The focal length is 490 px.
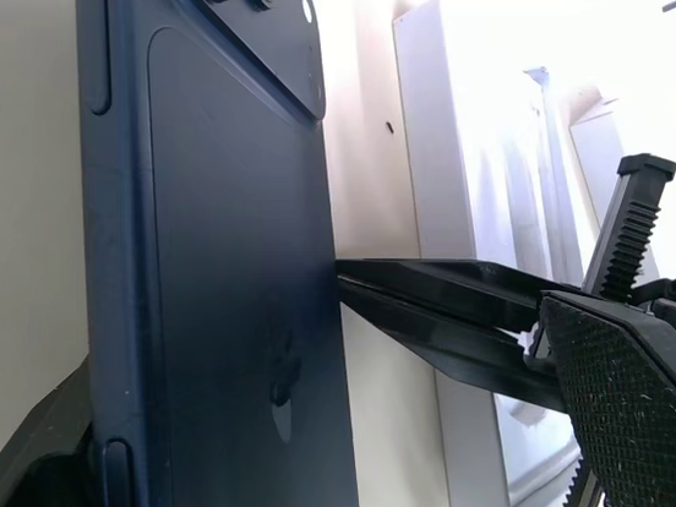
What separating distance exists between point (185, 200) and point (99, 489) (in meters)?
0.04

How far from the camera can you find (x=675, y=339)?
72 millimetres

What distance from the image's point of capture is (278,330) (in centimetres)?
9.7

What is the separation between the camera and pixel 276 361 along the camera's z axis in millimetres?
94

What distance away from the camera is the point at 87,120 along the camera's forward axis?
61 millimetres

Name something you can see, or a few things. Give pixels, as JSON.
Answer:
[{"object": "phone", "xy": [222, 276]}]

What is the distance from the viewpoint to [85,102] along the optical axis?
0.06 metres

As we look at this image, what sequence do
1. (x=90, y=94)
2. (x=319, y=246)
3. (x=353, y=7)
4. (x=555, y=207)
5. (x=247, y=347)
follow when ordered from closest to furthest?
1. (x=90, y=94)
2. (x=247, y=347)
3. (x=319, y=246)
4. (x=353, y=7)
5. (x=555, y=207)

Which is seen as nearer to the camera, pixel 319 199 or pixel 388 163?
pixel 319 199

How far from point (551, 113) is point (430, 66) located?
130mm

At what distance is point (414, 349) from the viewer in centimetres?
12.6

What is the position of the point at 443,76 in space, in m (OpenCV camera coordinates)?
(0.038, -0.063, 0.174)

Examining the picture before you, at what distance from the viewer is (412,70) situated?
182 millimetres

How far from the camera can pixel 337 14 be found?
0.537 feet

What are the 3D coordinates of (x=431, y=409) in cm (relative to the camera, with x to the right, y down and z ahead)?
(3.3, 5.5, 16.8)

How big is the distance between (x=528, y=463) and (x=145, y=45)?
0.561 feet

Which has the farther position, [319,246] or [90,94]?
[319,246]
